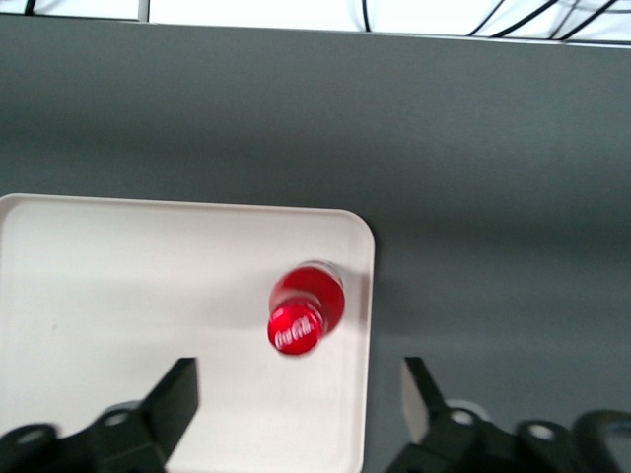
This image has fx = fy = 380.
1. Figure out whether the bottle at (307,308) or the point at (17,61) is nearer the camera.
The bottle at (307,308)
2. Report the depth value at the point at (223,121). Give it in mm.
Around 367 millimetres
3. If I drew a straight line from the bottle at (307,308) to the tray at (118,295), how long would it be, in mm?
Around 260 millimetres
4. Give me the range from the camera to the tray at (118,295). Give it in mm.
Around 365 millimetres
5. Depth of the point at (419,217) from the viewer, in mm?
Around 365 millimetres
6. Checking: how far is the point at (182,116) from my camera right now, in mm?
Around 368 millimetres
